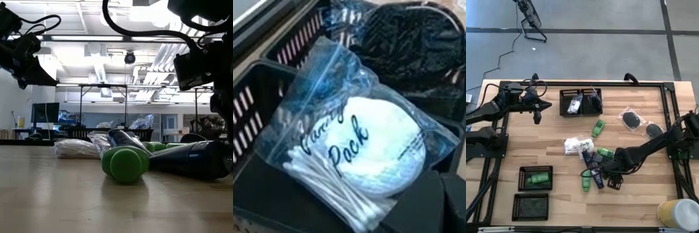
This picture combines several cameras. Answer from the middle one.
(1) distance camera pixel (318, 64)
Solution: 11.5 in
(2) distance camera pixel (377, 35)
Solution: 13.6 in
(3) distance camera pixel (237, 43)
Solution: 15.3 in
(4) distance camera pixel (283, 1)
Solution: 17.4 in
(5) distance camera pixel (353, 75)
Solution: 11.2 in
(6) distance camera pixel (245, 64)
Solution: 15.4 in
